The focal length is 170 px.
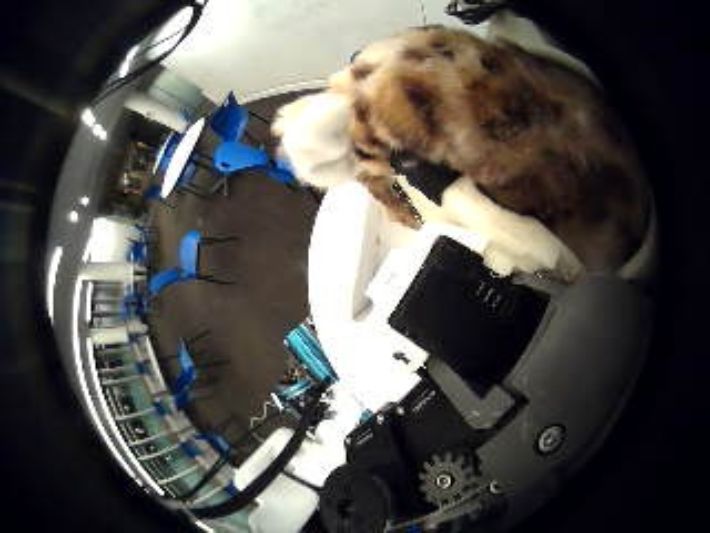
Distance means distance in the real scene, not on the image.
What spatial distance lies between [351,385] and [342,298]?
10.25 inches

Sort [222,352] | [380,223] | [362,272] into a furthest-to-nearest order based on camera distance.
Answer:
[222,352] → [380,223] → [362,272]

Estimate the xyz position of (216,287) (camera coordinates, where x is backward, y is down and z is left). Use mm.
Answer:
(-1797, 319, 1758)

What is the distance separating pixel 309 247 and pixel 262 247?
0.57 meters

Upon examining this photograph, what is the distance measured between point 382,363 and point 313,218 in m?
1.37

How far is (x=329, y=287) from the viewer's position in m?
0.46

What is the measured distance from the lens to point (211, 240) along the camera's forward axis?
142.3cm

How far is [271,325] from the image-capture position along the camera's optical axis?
1531 millimetres

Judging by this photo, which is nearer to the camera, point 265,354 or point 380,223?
point 380,223

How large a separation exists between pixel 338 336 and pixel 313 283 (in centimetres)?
16.4

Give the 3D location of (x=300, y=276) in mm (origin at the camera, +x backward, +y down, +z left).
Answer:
(-1489, 122, 464)

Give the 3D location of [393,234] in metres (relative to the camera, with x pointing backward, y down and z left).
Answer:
(-0.406, -0.071, -0.105)

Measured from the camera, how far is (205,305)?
1.85m

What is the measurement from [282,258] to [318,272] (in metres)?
1.23

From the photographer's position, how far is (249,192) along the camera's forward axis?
1.78m

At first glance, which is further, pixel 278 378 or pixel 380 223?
pixel 278 378

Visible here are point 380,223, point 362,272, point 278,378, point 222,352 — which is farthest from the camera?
point 222,352

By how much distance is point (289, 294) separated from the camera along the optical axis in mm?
1504

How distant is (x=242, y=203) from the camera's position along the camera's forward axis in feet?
5.89

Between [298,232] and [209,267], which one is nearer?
[298,232]

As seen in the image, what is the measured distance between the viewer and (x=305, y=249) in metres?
1.50

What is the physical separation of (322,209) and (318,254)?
131 mm

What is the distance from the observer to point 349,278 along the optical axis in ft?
1.44
